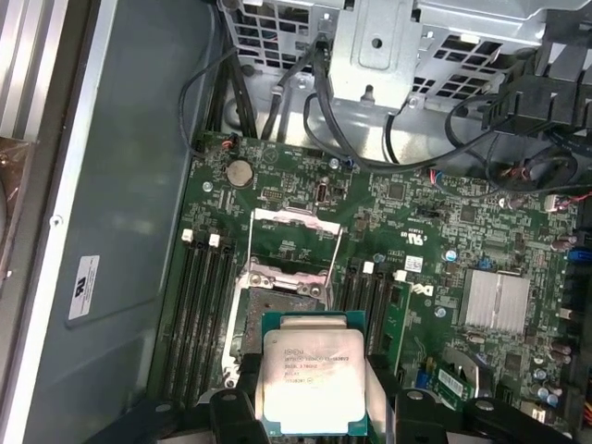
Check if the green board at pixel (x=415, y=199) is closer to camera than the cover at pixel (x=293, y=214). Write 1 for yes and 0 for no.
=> 0
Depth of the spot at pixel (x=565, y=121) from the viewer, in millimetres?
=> 212 millimetres.
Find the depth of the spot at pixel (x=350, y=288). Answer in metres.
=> 0.278 metres.
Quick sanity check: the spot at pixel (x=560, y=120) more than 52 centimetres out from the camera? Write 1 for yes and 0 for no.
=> 0
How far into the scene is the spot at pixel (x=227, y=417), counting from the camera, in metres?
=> 0.097 metres.
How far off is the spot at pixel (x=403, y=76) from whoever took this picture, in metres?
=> 0.208 metres.
